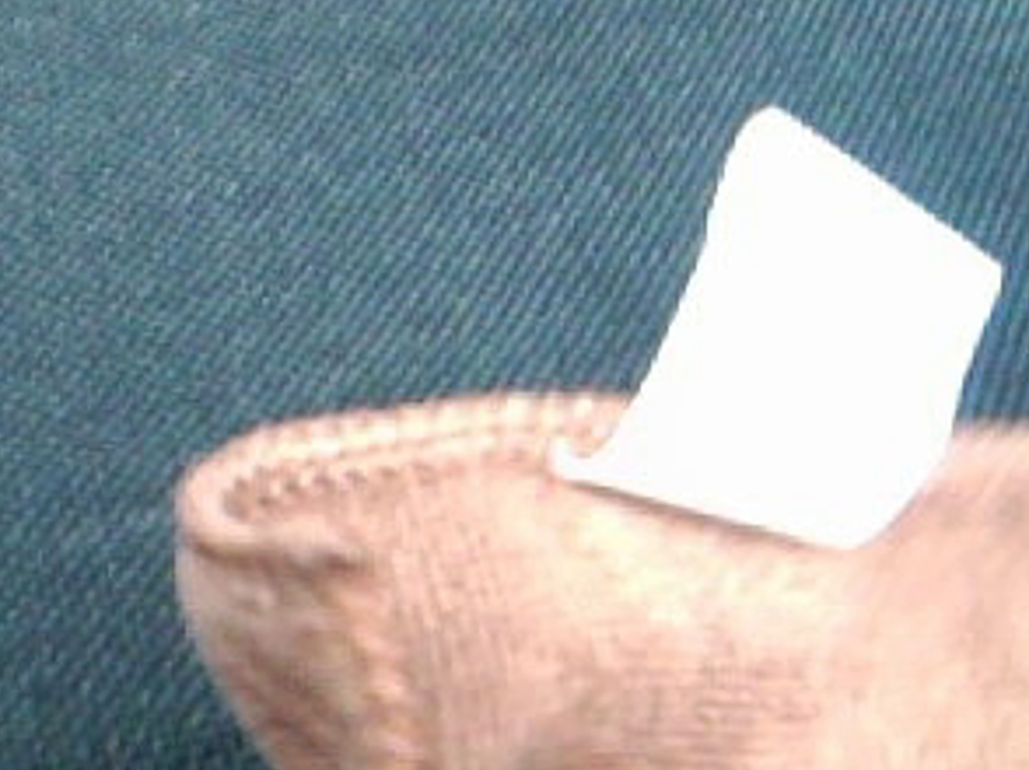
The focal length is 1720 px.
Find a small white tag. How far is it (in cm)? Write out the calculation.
Pixel: (792, 411)
Edges: (683, 300), (944, 451)
Span in pixels = √((944 - 683)² + (451 - 300)²) = 302 px
Actual span ≈ 3.3 cm
Distance = focal length · actual span / span in pixels = 1720 · 3.3 / 302 = 18.8 cm
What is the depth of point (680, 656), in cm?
15.6
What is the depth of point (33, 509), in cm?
18.5
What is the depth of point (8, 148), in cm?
21.6
